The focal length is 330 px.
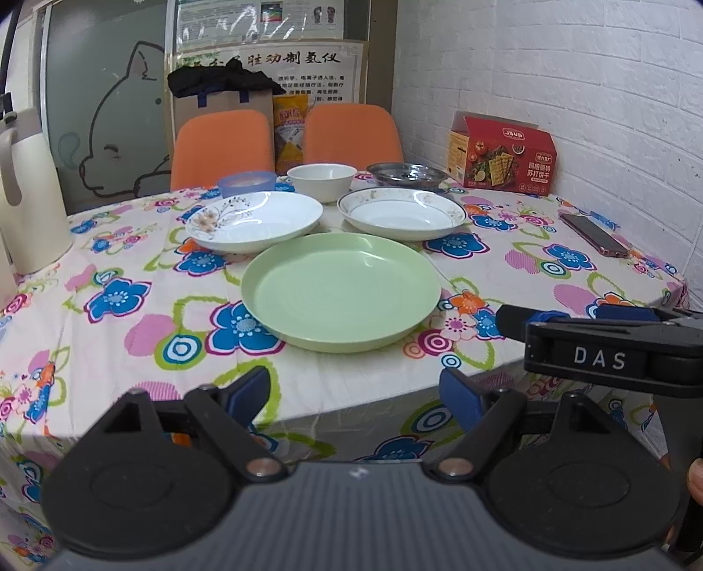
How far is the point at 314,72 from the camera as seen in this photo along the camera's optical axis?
1269 mm

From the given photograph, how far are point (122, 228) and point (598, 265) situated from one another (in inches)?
29.94

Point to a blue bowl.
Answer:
(246, 182)

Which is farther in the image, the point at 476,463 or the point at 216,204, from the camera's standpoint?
the point at 216,204

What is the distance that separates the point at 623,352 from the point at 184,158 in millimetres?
1172

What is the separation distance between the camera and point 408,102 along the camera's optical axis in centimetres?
127.9

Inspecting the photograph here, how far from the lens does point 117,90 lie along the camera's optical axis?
3.316 feet

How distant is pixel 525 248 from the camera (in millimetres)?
413

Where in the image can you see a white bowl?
(321, 176)

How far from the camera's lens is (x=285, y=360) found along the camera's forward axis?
0.232 meters

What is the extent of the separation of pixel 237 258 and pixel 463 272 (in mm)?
255

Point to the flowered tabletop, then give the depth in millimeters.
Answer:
(131, 307), 270 millimeters

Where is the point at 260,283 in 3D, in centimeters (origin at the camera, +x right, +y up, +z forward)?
(-10.0, 0.8, 30.9)

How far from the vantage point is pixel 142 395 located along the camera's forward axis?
0.081m

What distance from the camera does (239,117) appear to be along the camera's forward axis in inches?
36.31

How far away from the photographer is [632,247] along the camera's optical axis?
1.509 feet

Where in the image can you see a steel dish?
(406, 174)

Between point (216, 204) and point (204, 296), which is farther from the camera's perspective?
point (216, 204)

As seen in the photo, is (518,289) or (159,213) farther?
(159,213)

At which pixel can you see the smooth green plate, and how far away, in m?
(340,289), 0.311 m

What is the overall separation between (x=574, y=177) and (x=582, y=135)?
0.103m

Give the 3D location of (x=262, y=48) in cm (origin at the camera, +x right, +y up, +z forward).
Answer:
(-46.1, 111.2, 113.2)
